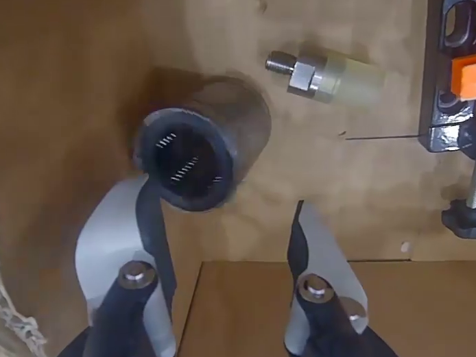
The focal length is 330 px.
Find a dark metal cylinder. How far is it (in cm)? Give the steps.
Pixel: (195, 149)
Edges: (185, 104), (233, 190)
Size in pixels = sqrt((233 - 185)^2 + (190 - 104)^2) = 98 px
True size ≈ 4.2 cm
Depth = focal length * true size / size in pixels = 330 * 4.2 / 98 = 14.1 cm
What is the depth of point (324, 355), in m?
0.077
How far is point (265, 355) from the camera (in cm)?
22.4
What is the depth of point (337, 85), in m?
0.169
